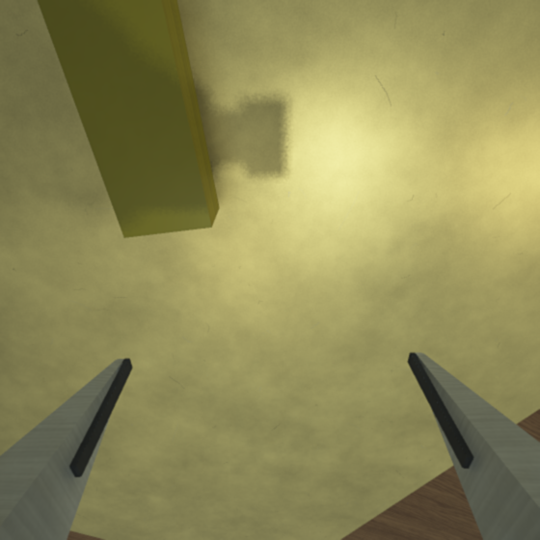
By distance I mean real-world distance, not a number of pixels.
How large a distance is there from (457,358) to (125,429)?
1.143 ft

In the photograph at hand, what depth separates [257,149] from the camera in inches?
8.59

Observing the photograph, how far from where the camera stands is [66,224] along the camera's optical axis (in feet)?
0.79

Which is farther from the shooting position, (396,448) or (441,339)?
(396,448)

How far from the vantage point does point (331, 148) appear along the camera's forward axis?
0.716 feet

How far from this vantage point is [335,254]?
10.07 inches

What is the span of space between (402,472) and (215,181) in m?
0.41

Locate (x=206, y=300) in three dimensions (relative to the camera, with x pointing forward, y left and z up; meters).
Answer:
(0.275, 0.053, -0.026)

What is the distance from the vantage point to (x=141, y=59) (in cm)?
16.1

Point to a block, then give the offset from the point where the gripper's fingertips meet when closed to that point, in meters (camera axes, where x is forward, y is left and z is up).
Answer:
[137,109], offset (0.072, 0.069, 0.111)

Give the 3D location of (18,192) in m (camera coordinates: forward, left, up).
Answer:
(0.230, 0.176, 0.055)

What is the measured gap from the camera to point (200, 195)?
19.3 centimetres

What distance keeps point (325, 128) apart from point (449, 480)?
2015mm

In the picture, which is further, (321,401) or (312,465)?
(312,465)

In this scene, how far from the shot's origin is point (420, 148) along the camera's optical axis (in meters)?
0.22

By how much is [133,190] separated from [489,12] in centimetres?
22.6

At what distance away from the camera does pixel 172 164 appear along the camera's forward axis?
185 mm

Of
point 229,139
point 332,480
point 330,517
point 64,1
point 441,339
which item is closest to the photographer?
point 64,1
